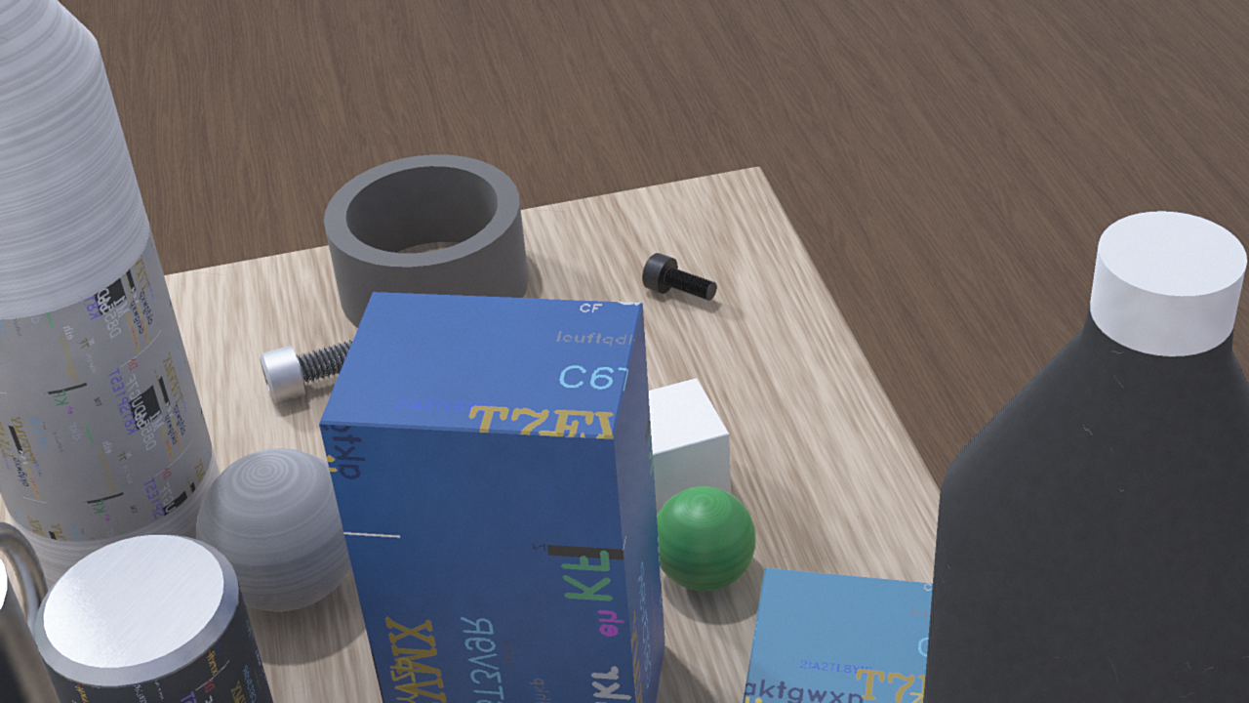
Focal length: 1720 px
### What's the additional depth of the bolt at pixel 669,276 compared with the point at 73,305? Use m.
0.228 m

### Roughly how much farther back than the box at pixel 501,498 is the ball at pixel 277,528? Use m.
0.122 m

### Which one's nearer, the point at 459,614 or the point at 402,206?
the point at 459,614

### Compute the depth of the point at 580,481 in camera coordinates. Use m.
0.545 m

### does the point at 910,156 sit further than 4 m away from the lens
no

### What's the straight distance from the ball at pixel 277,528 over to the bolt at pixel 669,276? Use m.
0.266 m

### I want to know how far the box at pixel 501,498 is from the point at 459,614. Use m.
0.061 m

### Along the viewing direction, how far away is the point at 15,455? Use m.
0.676 m

